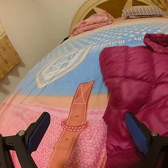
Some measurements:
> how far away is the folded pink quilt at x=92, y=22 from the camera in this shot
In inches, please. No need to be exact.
About 39 inches.
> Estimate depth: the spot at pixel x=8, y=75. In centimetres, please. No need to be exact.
Approximately 111 centimetres.
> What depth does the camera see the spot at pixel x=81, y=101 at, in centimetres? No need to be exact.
It's about 22 centimetres away.
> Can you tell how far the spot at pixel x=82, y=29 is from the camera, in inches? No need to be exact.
Depth: 42 inches.
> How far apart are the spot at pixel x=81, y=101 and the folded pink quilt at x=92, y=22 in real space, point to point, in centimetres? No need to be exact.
112 centimetres or so.
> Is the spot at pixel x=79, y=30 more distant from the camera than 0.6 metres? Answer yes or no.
Yes.
